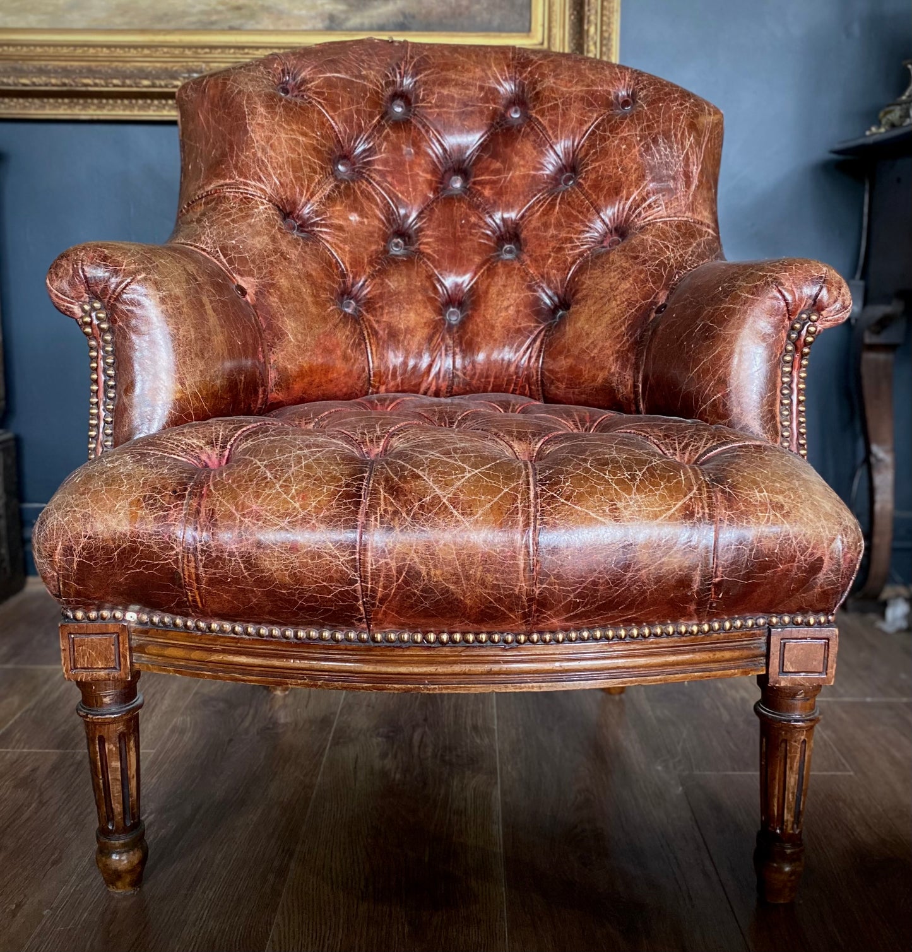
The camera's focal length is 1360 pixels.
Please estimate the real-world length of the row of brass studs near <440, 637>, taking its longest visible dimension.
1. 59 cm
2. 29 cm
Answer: 1.
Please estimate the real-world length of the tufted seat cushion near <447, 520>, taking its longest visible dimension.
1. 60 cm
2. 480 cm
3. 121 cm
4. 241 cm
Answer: 1.
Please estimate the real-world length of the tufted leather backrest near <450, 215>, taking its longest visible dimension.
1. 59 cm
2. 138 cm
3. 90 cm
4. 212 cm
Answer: 1.
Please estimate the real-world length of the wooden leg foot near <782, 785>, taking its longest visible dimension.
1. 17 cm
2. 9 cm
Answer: 1.
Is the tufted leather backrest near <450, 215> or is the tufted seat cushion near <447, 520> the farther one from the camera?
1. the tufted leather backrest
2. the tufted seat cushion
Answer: 1.
